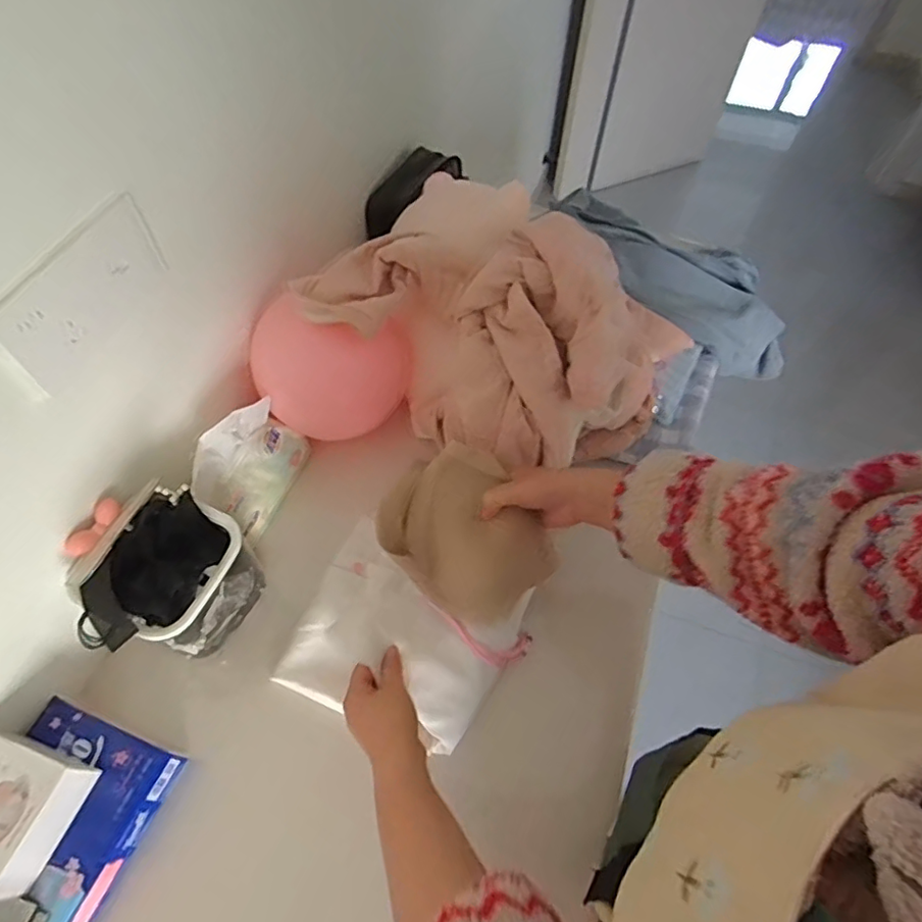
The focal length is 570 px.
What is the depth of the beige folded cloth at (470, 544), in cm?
62.2
